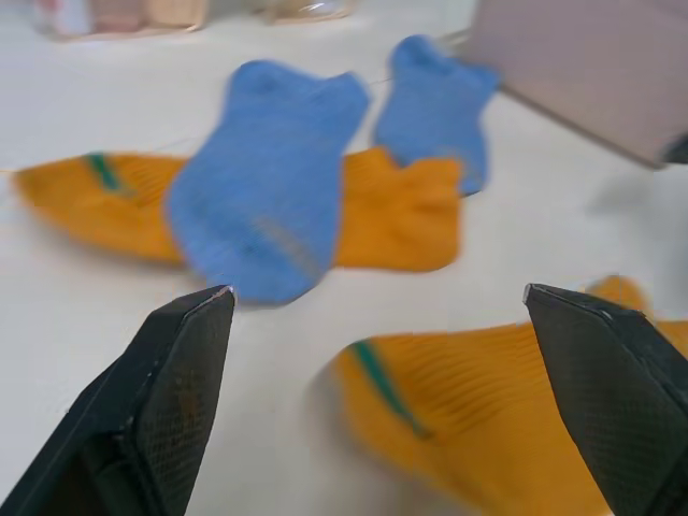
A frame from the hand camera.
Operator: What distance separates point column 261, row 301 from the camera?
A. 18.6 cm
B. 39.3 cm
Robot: A
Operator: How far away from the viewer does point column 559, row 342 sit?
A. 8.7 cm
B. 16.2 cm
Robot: A
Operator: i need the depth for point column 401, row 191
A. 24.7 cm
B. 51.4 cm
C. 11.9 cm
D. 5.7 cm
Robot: A
